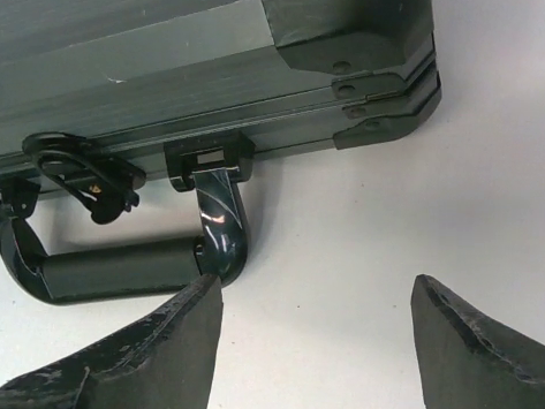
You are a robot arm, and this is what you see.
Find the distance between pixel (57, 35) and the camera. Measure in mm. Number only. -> 186
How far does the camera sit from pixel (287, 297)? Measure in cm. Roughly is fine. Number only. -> 23
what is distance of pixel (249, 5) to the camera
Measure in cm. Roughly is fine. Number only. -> 16
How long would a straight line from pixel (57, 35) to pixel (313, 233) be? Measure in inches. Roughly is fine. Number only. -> 5
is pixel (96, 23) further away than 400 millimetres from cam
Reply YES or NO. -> NO.
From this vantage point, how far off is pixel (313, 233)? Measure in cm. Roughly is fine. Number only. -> 24
